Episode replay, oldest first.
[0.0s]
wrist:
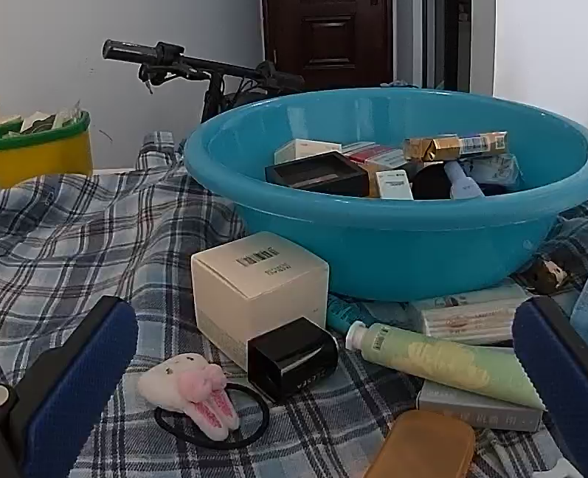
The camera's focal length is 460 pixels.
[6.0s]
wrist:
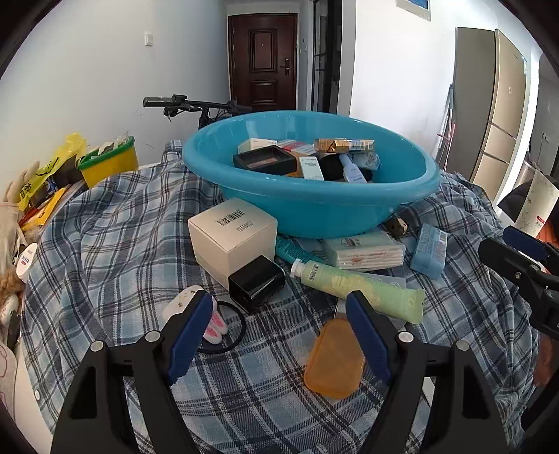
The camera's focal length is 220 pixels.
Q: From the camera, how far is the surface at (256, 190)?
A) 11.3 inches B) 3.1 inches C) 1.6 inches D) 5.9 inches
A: D) 5.9 inches
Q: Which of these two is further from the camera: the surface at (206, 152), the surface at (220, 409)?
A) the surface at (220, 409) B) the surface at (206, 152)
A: B) the surface at (206, 152)
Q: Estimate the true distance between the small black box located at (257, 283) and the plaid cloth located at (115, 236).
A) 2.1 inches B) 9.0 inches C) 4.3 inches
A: B) 9.0 inches
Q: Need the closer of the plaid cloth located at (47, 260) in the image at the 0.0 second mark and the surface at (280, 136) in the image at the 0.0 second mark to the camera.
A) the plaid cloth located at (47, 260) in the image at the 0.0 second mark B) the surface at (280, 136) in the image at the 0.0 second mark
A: A) the plaid cloth located at (47, 260) in the image at the 0.0 second mark
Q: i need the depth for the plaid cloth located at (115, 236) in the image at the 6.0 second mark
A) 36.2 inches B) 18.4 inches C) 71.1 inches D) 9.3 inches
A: D) 9.3 inches
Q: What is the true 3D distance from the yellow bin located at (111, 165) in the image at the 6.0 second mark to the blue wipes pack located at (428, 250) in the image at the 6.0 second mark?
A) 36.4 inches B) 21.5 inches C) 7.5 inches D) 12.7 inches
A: B) 21.5 inches
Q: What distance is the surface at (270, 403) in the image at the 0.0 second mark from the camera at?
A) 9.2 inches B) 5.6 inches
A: A) 9.2 inches
